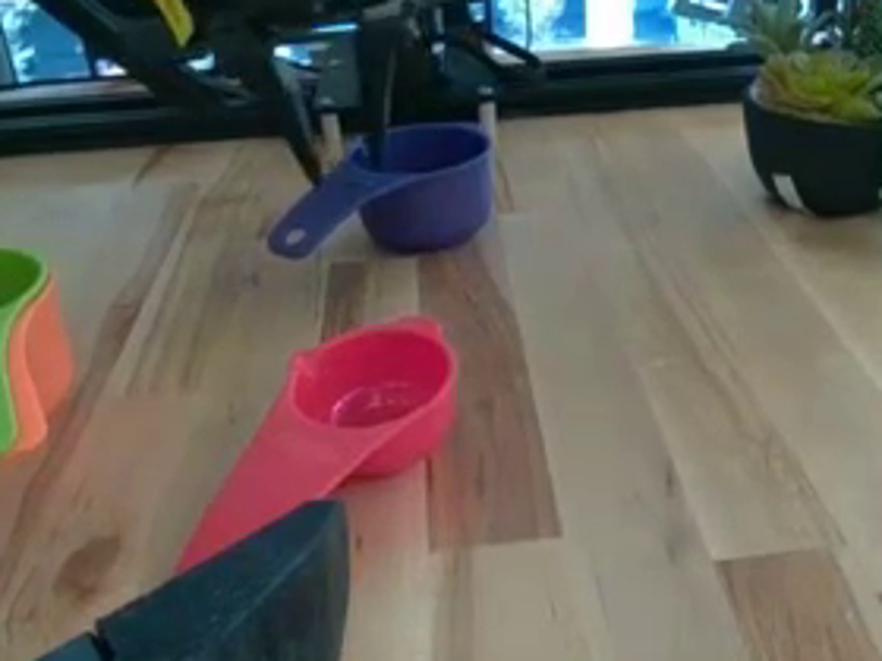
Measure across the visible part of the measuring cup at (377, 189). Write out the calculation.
Real size: about 9.3 cm
Opposite edges: (305, 192), (491, 186)
Size in the image = sqrt((491 - 305)^2 + (192 - 186)^2) = 186 px
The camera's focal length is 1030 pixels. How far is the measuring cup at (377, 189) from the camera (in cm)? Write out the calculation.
Distance = focal length * real size / size in the image = 1030 * 9.3 / 186 = 51.5 cm
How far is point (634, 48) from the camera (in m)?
0.797
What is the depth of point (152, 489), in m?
0.363
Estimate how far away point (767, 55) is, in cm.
54.7
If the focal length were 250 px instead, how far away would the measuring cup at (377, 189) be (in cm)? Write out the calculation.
Distance = focal length * real size / size in the image = 250 * 9.3 / 186 = 12.5 cm
